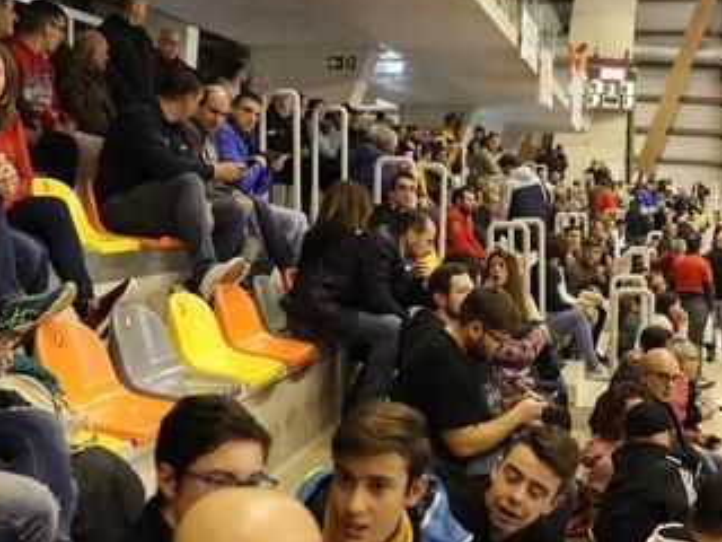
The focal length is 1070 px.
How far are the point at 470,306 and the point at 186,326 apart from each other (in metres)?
1.47

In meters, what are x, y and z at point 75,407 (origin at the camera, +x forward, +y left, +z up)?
(3.52, 0.88, -0.43)

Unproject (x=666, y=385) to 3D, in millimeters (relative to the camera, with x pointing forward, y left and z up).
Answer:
(4313, -1261, -472)

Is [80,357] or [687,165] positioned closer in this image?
[80,357]

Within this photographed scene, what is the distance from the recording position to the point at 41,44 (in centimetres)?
487

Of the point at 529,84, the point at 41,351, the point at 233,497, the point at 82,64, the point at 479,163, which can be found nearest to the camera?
the point at 233,497

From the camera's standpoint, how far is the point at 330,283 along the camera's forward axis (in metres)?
5.10

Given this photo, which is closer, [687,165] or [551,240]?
[551,240]

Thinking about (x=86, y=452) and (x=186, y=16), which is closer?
(x=86, y=452)

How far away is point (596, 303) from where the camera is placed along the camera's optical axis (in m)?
8.42

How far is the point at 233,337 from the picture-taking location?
5.04 m

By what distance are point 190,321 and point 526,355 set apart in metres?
1.44

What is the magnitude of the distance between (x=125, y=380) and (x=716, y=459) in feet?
8.65

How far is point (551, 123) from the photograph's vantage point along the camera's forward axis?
24.5m

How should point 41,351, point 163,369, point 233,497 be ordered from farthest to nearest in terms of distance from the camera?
point 163,369, point 41,351, point 233,497

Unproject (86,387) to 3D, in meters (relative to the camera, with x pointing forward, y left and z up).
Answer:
(3.69, 0.88, -0.38)

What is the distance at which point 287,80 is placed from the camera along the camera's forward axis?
12.3 metres

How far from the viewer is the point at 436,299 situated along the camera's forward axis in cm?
454

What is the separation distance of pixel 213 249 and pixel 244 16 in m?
5.85

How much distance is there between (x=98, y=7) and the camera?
1086 cm

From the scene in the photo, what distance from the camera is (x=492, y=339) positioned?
3.73 m

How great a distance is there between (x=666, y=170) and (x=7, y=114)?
95.9ft

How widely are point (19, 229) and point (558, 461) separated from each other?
2.02 meters
